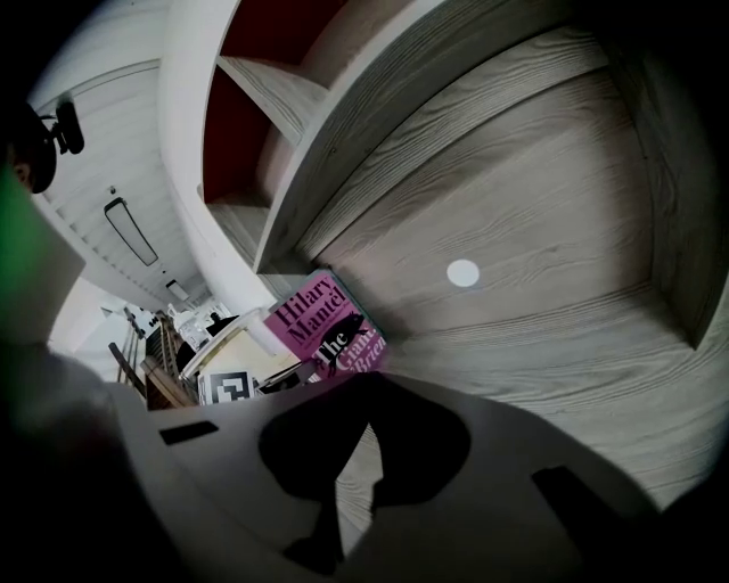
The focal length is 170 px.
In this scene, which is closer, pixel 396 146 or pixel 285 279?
pixel 396 146

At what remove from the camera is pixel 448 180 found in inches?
7.15

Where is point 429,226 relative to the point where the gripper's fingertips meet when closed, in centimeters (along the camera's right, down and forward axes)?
(9.5, -14.6, 12.6)

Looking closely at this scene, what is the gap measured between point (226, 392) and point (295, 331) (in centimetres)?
15.3

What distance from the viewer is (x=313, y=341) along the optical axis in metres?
0.316

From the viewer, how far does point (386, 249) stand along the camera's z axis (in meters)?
0.296

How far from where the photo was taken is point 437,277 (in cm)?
27.8

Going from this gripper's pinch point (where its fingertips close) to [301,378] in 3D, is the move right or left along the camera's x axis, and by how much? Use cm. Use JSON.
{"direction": "left", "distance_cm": 10.7}

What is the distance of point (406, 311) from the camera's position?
1.207 feet

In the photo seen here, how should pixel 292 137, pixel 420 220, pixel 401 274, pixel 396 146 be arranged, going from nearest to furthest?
pixel 292 137 < pixel 396 146 < pixel 420 220 < pixel 401 274

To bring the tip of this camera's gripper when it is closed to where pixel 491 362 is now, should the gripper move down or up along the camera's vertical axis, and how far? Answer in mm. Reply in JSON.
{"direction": "down", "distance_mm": 56}

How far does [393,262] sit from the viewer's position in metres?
0.306

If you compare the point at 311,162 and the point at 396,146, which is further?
the point at 396,146

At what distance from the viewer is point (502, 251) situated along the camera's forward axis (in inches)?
7.79

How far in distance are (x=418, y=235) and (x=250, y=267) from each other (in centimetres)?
34.3

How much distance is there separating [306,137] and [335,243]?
247 millimetres

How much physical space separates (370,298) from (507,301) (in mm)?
276

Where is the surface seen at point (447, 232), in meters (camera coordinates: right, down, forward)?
(0.111, -0.082, 0.226)

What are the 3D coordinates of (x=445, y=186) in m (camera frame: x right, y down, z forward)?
(0.097, -0.132, 0.188)

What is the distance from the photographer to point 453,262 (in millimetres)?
248

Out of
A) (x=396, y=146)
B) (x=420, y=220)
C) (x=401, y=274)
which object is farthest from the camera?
(x=401, y=274)

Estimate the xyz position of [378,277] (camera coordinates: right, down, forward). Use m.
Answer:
(0.020, -0.027, 0.348)

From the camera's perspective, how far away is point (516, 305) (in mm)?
227

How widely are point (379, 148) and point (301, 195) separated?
0.114 m

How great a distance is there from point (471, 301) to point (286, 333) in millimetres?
331

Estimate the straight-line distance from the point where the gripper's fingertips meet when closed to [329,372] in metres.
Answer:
0.247

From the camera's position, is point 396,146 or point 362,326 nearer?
point 396,146
